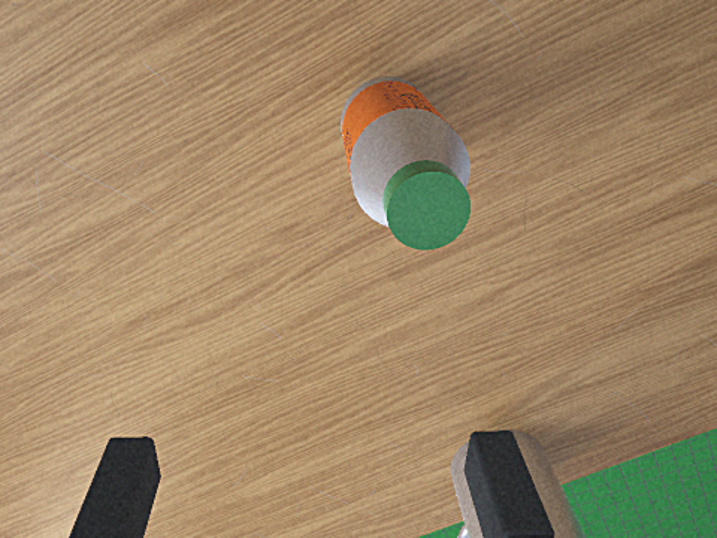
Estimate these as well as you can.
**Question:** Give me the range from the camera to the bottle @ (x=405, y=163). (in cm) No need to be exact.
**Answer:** 21cm

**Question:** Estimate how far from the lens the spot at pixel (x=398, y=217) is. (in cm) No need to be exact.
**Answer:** 20cm

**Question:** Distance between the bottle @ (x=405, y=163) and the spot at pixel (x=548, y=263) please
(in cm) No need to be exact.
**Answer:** 19cm

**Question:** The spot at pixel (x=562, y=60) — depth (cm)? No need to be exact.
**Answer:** 31cm

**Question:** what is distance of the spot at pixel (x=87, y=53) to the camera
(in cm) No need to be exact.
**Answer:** 29cm

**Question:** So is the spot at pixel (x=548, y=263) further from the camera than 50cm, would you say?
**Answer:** No

